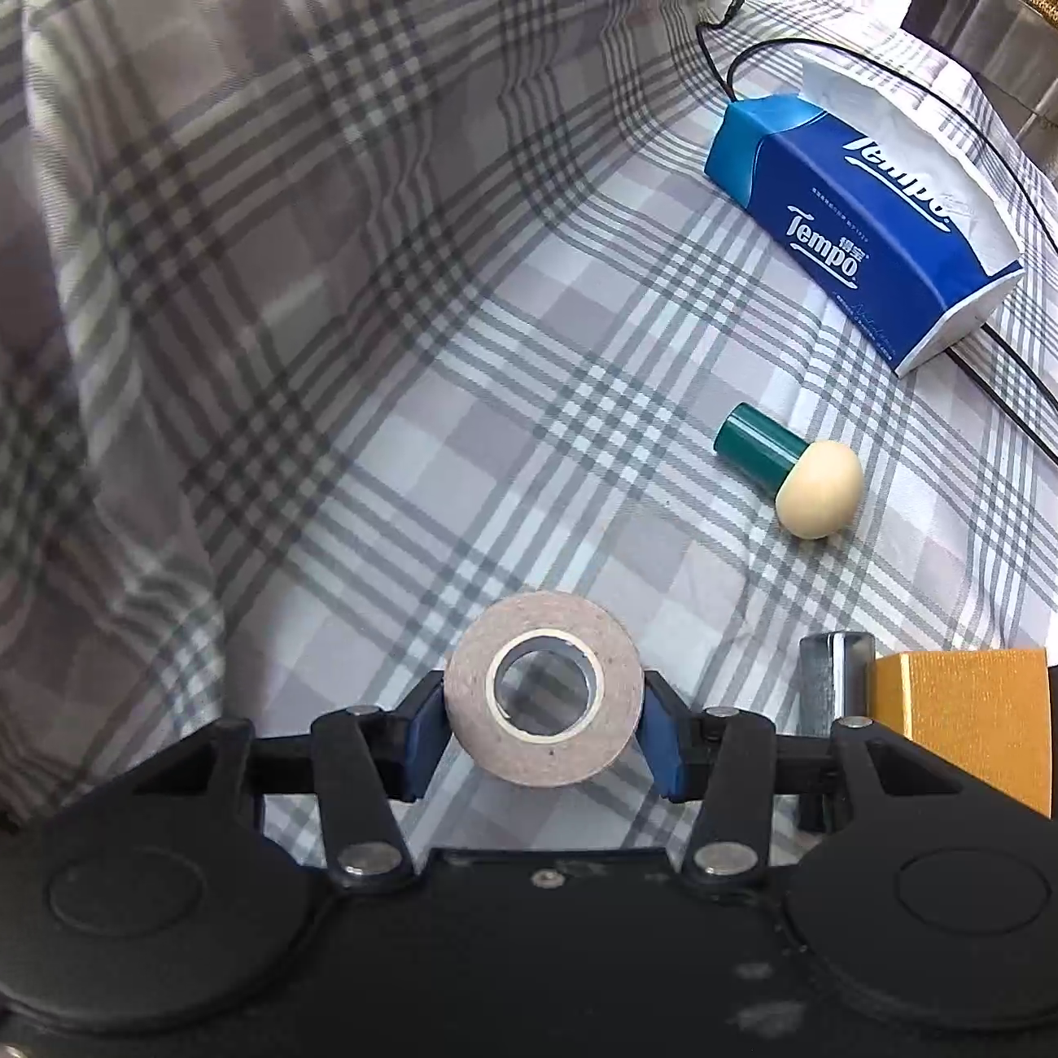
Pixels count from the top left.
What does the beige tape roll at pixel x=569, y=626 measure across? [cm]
Around 4.6 cm
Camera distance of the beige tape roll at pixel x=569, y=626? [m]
Around 0.142 m
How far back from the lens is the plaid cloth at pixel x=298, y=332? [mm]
Around 184 mm
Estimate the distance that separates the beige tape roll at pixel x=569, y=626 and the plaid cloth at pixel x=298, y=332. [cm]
Around 13.3 cm
